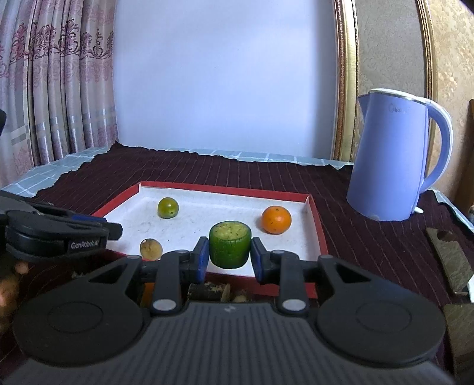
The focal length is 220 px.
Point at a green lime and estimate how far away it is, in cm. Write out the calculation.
Pixel: (168, 207)
Opposite edges: (168, 197), (168, 218)
Apparent size = 218 − 197 = 21 px
Actual size ≈ 3.4 cm
Depth = focal length × actual size ÷ apparent size = 220 × 3.4 ÷ 21 = 35.6 cm
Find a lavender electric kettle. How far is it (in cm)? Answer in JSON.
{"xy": [387, 183], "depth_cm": 30.9}
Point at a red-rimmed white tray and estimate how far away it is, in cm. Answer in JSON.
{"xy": [204, 206], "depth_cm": 38.2}
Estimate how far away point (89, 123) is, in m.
1.06
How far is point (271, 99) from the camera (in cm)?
85.6
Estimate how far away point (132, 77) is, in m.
1.05
